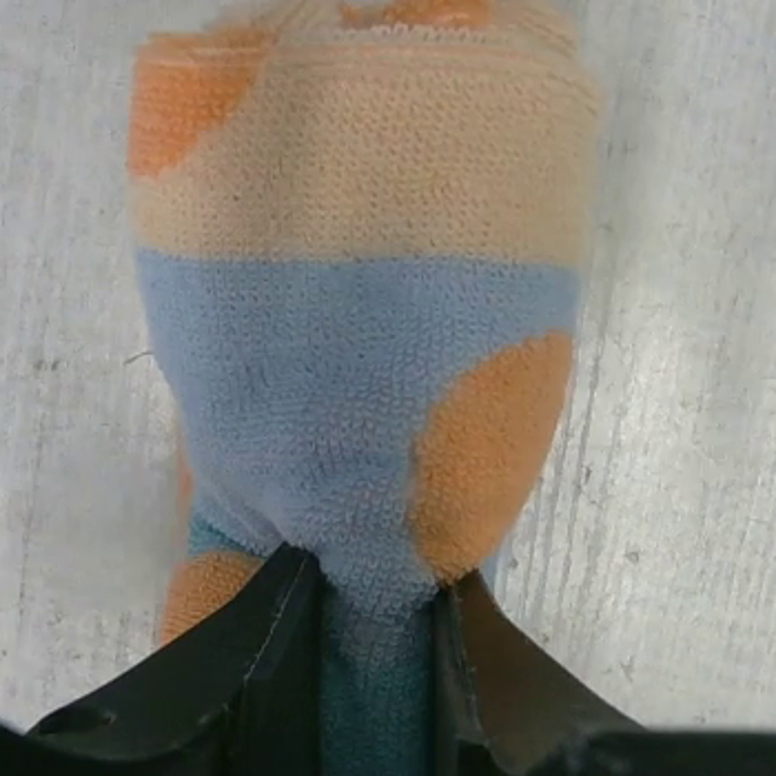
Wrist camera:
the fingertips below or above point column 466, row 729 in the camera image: above
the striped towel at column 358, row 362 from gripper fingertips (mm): 48
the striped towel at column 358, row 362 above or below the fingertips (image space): above
